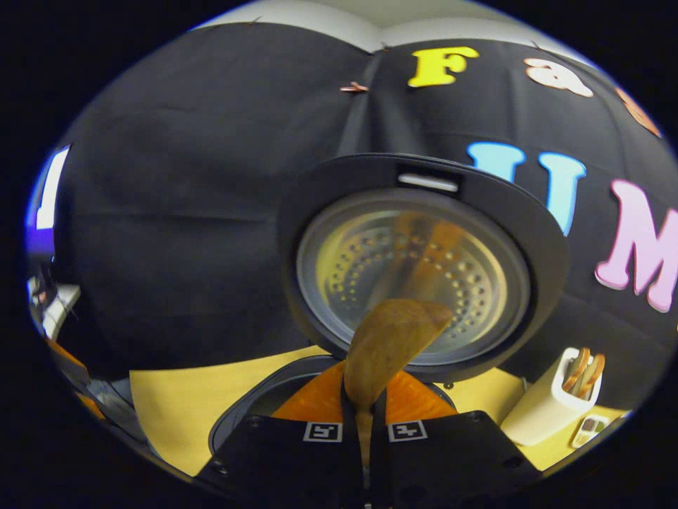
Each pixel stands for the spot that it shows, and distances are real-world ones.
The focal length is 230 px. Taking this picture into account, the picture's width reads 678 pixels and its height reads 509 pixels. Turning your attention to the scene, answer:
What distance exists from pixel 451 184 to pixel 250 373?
1.605ft

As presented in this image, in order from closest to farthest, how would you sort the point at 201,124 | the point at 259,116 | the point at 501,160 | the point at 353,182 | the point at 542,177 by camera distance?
the point at 353,182, the point at 542,177, the point at 501,160, the point at 201,124, the point at 259,116

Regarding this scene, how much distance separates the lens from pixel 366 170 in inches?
4.88

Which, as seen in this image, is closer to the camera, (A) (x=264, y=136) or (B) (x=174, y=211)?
(B) (x=174, y=211)

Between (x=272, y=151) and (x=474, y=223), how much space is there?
34.89 inches

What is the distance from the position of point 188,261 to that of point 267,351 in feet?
2.53

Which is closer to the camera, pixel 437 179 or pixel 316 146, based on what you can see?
pixel 437 179

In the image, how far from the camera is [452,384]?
0.38 meters

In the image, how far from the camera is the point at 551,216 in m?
0.08

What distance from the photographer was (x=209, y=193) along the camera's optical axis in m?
0.71

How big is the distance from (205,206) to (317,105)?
66.6 cm

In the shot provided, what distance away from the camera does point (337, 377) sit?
0.342 feet

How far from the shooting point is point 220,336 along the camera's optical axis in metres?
0.96

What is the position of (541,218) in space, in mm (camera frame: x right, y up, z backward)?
(108, 24, -84)

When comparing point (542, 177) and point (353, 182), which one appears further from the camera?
point (542, 177)

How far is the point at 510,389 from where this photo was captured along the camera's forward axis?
0.33 metres

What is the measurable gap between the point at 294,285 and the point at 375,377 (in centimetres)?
15.6

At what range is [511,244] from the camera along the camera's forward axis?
4.16 inches

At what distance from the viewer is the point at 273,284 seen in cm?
106.3

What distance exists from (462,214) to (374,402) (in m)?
0.12

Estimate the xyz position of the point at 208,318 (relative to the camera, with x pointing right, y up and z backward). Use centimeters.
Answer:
(-61.4, -32.7, -88.8)

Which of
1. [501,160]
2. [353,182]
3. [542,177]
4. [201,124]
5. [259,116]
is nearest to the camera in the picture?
[353,182]

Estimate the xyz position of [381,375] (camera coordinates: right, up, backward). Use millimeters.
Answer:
(18, -61, -86)
